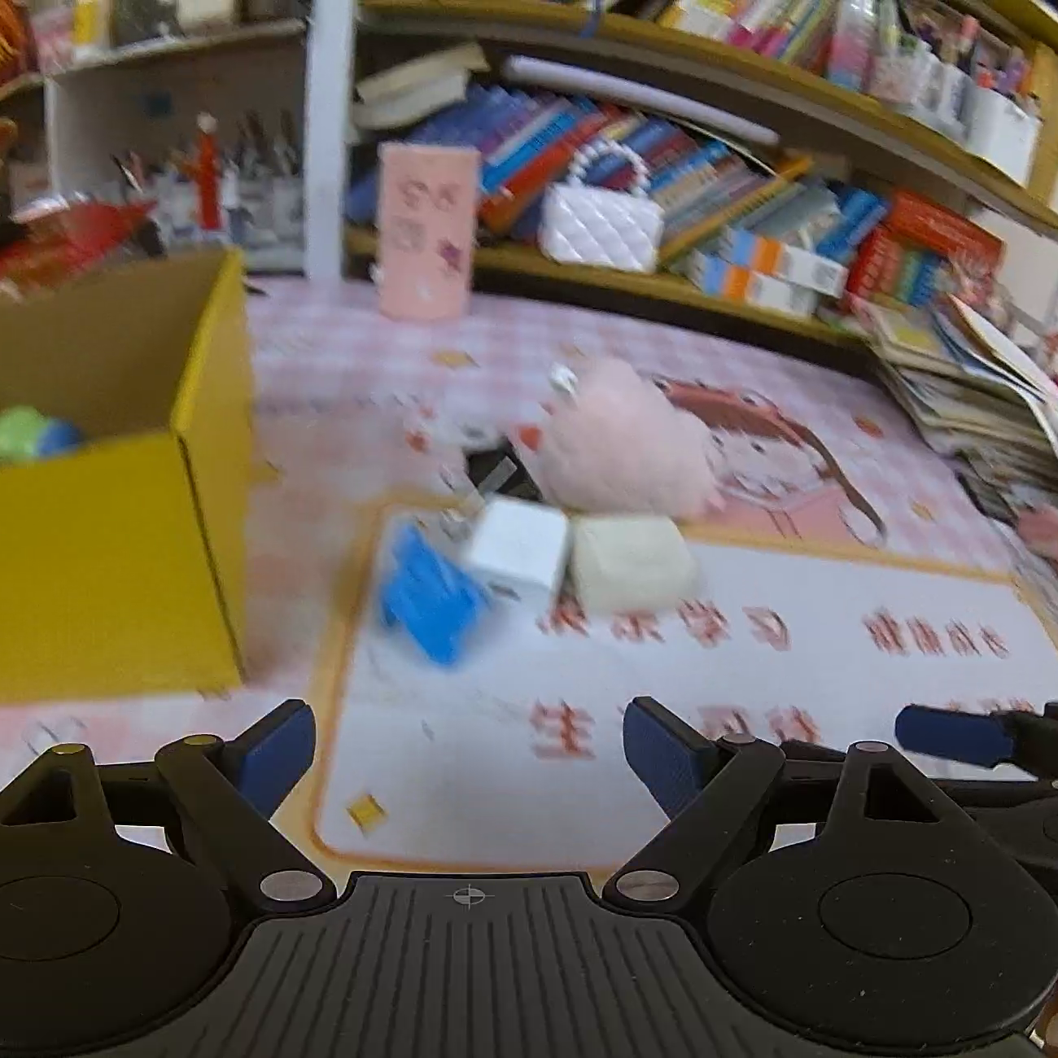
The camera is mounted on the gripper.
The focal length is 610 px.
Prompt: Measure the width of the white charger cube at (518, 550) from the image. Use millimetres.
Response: Around 47 mm

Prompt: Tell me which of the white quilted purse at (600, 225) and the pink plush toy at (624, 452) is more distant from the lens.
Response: The white quilted purse

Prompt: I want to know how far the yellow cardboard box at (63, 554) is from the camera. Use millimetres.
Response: Around 162 mm

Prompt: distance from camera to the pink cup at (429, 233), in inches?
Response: Around 18.2 in

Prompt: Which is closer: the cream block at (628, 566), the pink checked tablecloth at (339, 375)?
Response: The cream block

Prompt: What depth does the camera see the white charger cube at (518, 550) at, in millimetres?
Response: Around 270 mm

